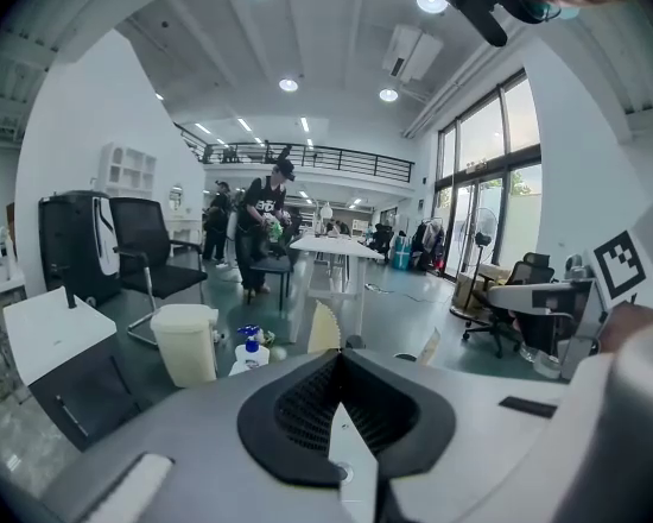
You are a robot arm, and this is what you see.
Point (227, 351) — depth?
1. 1.0 m
2. 1.5 m
=> 1
Estimate how far from the lens point (374, 205) is.
1. 6.5 m
2. 3.1 m
=> 1
In terms of distance to the camera, which is greater: point (424, 164) or point (247, 310)?
1. point (424, 164)
2. point (247, 310)
=> 1
